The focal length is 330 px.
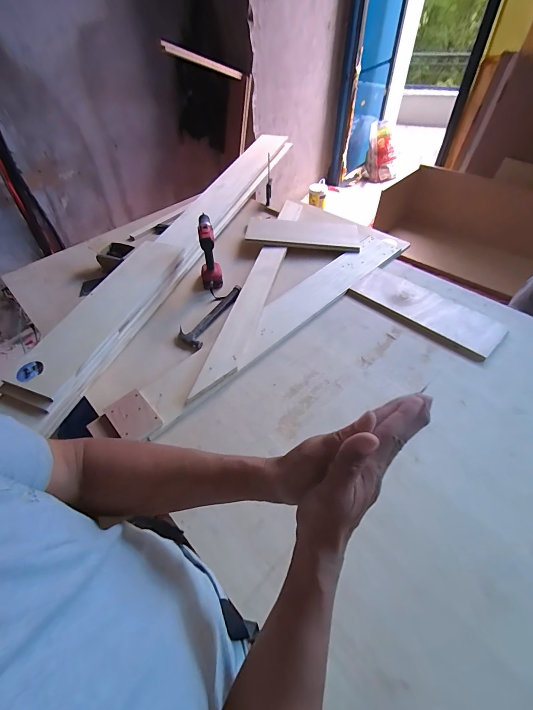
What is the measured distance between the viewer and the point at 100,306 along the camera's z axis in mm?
1066

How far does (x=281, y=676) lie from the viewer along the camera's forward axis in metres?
0.300

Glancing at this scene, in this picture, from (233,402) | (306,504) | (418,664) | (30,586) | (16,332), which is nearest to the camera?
(30,586)

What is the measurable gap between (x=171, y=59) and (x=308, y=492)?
7.264ft

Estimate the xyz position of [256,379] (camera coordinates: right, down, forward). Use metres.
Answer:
(-0.033, 0.065, 0.961)

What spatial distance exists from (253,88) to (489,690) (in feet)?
9.143

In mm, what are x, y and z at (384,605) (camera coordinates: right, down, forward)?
(225, 478, 669)

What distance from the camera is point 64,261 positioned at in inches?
51.06

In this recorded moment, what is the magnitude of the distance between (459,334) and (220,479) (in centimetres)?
96.6

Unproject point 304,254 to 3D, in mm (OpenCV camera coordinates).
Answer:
(149, -411, 1344)

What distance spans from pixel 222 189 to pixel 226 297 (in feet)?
2.414

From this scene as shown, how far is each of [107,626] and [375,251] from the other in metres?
1.387

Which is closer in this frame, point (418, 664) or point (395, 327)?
point (418, 664)

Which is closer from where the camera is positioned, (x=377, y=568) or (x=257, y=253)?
(x=377, y=568)

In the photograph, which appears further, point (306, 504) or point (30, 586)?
point (306, 504)

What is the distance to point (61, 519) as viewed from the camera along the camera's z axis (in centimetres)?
27.7

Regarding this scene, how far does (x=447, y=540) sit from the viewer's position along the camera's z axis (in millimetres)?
729

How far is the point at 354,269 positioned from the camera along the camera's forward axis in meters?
1.294

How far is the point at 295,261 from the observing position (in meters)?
1.328

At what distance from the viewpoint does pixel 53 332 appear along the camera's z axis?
99.5cm

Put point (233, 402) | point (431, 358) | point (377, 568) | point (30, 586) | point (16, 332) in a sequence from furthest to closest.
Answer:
point (16, 332) > point (431, 358) > point (233, 402) > point (377, 568) > point (30, 586)

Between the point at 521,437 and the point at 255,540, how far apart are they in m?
0.689

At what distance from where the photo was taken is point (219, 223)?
147.7cm
